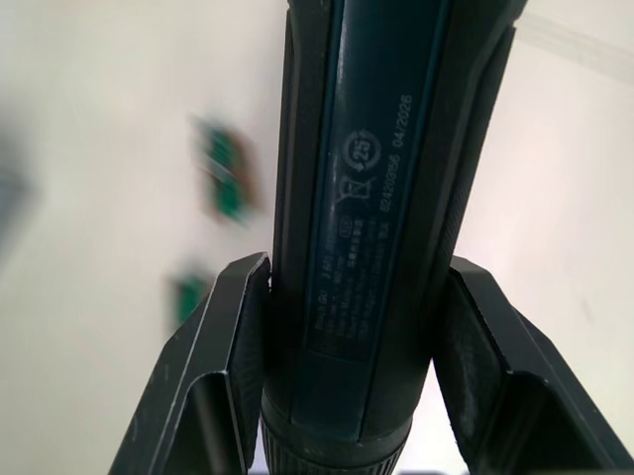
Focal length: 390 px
The range from the camera to the electric screwdriver at x=381, y=199 is 61 millimetres.
The real-world distance between the electric screwdriver at x=381, y=199 and the spot at x=449, y=338 is approximately 32 millimetres.
Relative to the camera, the spot at x=449, y=338 sits at a depth of 74 millimetres.
Looking through the camera, the spot at x=284, y=160 is about 69 millimetres away.
